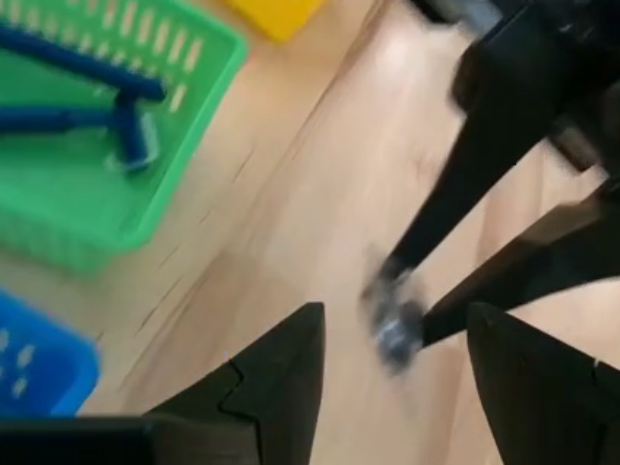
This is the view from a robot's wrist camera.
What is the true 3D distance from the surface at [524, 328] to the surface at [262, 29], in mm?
265 millimetres
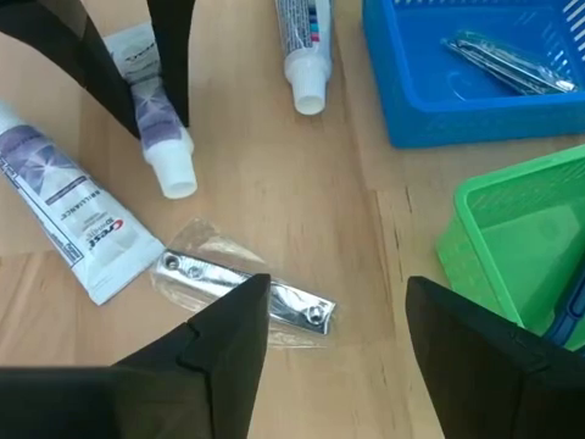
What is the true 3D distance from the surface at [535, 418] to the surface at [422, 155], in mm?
169 millimetres
